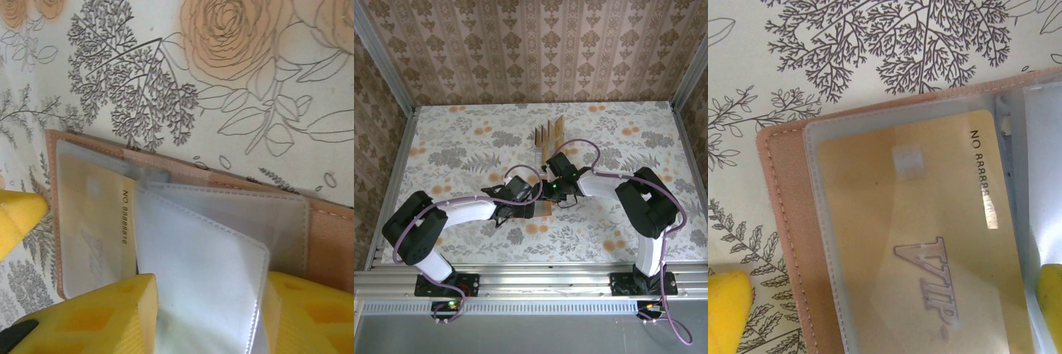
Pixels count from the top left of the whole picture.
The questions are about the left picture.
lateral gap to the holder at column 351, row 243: 40 mm to the right
